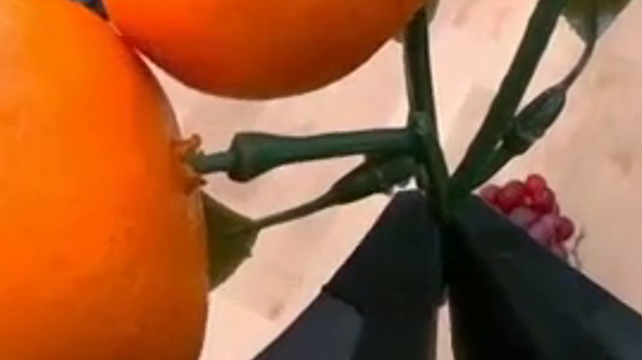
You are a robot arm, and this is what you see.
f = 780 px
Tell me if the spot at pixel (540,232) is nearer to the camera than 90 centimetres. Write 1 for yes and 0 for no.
1
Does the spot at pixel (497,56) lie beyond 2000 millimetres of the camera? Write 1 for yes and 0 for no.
0
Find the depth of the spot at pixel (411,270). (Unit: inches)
3.1 inches
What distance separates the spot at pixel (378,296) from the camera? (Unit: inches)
2.9 inches
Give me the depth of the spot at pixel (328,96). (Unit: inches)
24.6 inches
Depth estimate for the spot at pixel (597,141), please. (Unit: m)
0.608 metres
